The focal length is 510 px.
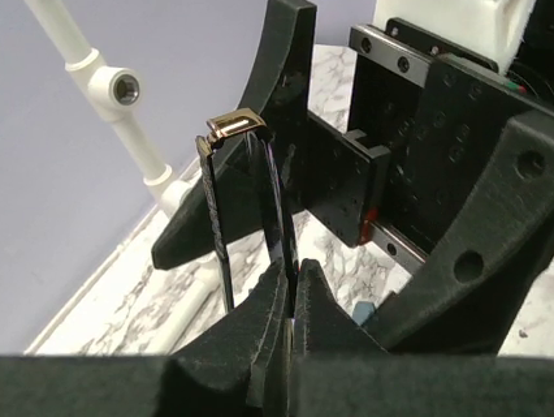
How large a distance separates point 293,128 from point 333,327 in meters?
0.142

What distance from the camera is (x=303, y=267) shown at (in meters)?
0.135

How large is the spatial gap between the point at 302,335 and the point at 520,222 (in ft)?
0.238

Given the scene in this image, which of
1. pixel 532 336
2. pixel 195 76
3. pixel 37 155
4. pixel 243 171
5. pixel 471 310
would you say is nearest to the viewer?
pixel 471 310

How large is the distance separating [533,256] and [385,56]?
90mm

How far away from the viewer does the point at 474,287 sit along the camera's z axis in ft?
0.445

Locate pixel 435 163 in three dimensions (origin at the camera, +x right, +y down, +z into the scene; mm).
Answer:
(55, -15, 172)

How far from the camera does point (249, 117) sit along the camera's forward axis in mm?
128

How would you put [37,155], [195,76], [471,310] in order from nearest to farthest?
[471,310] → [37,155] → [195,76]

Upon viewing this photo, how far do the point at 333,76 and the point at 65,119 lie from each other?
1.487 feet

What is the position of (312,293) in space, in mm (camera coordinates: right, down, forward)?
(8, 19, 112)

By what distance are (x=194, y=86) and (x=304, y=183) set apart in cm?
66.6

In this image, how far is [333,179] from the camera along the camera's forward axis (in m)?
0.224

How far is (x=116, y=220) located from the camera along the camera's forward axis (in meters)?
0.812

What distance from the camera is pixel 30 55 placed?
0.651 meters

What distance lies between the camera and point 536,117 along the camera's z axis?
5.04 inches

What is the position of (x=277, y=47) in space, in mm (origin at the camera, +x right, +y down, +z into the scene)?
(1, -63, 201)

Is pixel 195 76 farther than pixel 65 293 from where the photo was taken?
Yes

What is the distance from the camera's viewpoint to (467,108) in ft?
0.501

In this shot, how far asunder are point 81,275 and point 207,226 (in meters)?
0.628

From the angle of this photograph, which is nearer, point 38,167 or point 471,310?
point 471,310

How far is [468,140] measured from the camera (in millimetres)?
156

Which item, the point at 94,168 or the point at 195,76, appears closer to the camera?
the point at 94,168
